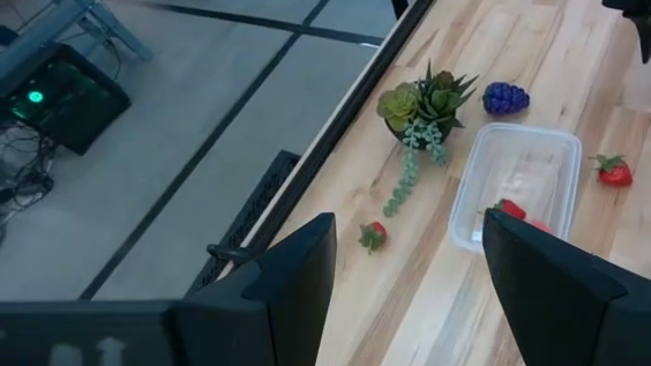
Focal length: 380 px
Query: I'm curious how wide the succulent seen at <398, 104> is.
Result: approx. 60 mm
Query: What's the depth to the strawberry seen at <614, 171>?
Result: approx. 432 mm
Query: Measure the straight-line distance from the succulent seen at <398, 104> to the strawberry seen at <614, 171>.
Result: approx. 274 mm
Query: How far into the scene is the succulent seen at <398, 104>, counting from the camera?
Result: approx. 512 mm
